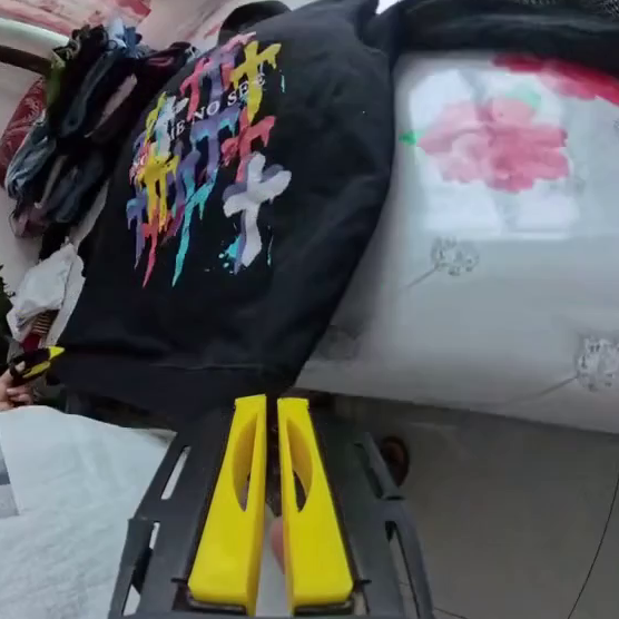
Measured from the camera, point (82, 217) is 93 centimetres away.
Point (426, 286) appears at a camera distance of 19 centimetres.
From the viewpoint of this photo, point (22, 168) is 70 centimetres away.
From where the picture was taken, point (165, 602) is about 4 centimetres away.
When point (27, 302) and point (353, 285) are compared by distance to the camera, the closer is point (353, 285).
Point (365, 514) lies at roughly 6 centimetres from the camera.
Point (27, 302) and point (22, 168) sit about 45 centimetres from each other.
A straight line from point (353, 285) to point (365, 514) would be 17 centimetres long.
